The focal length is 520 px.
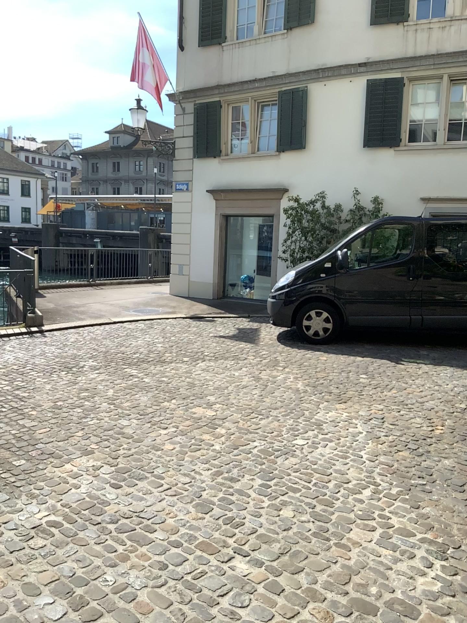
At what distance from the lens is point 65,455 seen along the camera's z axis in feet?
11.6

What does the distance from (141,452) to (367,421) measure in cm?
191

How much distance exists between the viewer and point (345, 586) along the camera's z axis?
2.26m

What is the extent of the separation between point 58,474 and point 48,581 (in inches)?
41.9

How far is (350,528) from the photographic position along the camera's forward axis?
2.72m

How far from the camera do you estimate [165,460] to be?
3.53 m

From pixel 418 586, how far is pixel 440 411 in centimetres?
266

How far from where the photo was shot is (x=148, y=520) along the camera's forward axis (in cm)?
275

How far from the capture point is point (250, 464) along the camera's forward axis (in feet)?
11.4

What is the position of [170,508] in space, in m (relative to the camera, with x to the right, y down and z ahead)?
(-0.36, 1.10, 2.89)

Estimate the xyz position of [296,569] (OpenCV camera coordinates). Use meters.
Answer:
(0.28, 1.18, 2.37)

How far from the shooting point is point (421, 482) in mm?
3305

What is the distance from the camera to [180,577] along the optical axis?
2301 millimetres

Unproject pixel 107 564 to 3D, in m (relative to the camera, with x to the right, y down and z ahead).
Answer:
(-0.58, 1.16, 2.38)

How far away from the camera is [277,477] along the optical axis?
330 centimetres
